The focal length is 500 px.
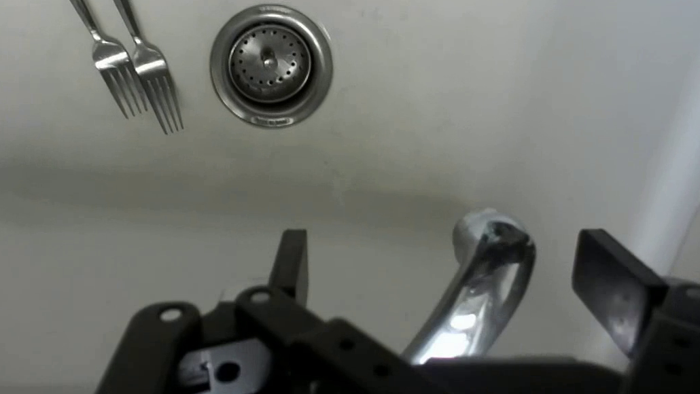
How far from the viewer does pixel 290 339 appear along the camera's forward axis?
3.78 inches

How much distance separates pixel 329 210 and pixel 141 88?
0.219 metres

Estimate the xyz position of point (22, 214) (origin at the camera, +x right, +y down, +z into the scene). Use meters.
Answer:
(-0.288, 0.015, 0.439)

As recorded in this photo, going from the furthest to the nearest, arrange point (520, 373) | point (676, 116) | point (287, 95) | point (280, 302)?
1. point (676, 116)
2. point (287, 95)
3. point (280, 302)
4. point (520, 373)

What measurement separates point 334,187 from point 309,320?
42.8cm

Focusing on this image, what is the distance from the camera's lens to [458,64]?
513 mm

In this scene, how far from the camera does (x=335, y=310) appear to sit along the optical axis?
1.792 ft

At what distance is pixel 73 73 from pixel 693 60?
61.2cm

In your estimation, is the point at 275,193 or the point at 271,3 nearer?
the point at 271,3

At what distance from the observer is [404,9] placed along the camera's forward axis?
48.4cm

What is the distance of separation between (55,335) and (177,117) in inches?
8.20

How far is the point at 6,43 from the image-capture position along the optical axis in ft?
1.320

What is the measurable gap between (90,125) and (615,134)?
53.9cm

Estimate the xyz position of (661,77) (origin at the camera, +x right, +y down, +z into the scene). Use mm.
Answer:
(334, -129, 534)

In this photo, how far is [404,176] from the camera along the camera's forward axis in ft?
1.789

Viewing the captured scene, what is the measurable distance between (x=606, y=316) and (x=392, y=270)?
424 mm

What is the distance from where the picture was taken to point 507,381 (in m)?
0.091

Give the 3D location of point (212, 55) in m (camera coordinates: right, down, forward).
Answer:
(-0.128, -0.132, 0.461)

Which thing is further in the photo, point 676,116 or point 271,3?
point 676,116

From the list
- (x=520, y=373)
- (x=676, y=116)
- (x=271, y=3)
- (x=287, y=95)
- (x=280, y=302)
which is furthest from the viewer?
(x=676, y=116)

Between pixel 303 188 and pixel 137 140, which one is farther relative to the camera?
pixel 303 188

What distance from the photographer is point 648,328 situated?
3.80 inches

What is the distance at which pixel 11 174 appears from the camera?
1.431ft
